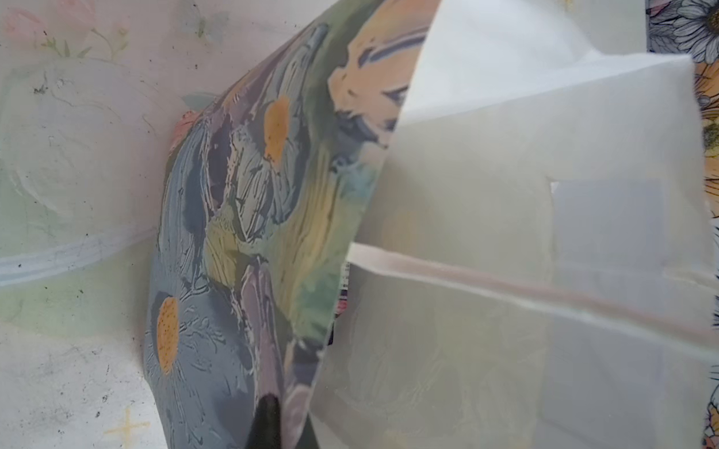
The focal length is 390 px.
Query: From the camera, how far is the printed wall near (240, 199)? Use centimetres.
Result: 12 cm
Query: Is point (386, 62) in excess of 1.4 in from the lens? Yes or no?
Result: yes
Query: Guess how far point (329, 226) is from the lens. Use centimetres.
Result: 8 cm
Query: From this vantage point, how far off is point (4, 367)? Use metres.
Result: 0.23 m
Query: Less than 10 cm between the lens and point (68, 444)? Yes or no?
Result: no
